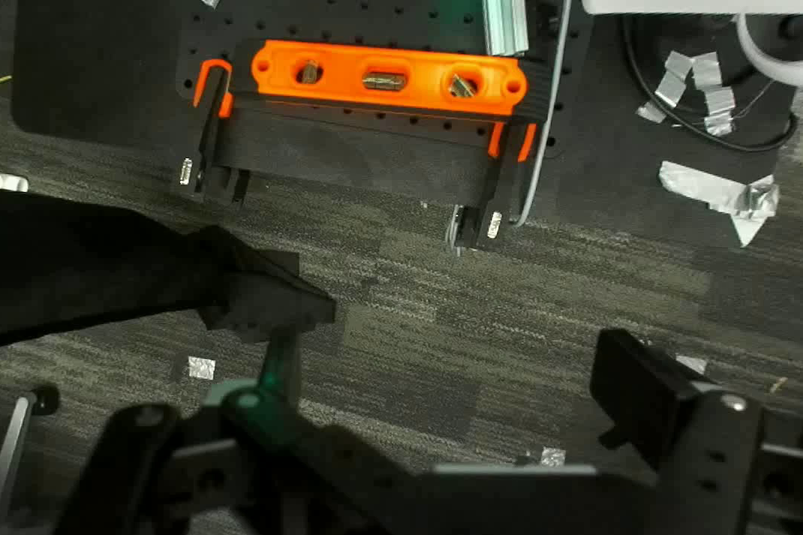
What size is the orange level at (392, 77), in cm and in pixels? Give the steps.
True size ≈ 19.8 cm
Endpoints: (250, 66), (527, 89)
Size in pixels = √((527 − 250)² + (89 − 66)²) = 278 px
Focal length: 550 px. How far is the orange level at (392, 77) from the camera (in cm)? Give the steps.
Distance from the camera = focal length × true size / size in pixels = 550 × 19.8 / 278 = 39.2 cm
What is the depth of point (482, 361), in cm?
124.2
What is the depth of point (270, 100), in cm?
41.0
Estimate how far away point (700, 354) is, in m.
1.186
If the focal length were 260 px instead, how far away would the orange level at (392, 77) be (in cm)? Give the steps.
Distance from the camera = focal length × true size / size in pixels = 260 × 19.8 / 278 = 18.5 cm
